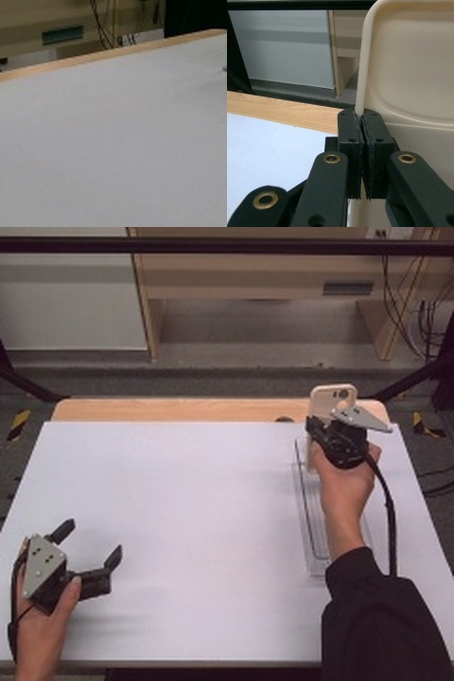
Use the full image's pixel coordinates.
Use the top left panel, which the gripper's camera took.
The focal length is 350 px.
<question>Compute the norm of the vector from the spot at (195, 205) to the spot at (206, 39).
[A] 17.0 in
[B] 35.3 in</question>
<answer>A</answer>
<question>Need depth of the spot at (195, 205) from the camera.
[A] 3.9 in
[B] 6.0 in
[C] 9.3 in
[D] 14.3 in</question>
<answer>C</answer>
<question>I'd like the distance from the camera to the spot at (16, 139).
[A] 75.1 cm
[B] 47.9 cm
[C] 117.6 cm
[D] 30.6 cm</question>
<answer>D</answer>
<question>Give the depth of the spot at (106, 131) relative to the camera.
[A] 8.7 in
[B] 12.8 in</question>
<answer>B</answer>
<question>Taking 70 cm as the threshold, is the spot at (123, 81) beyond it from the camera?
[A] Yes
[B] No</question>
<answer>B</answer>
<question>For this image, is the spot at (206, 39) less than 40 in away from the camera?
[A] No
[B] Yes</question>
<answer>B</answer>
